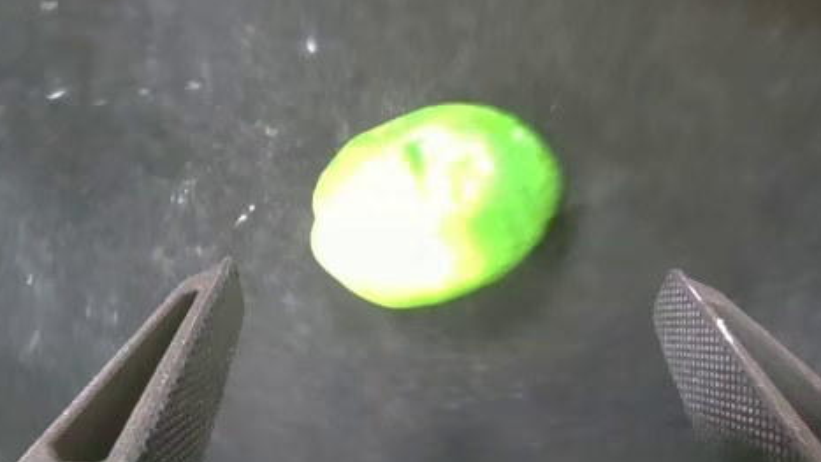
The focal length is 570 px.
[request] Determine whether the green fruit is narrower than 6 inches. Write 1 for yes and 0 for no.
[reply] 1
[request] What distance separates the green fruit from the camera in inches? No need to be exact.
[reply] 7 inches.
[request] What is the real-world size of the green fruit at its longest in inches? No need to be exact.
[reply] 3 inches.
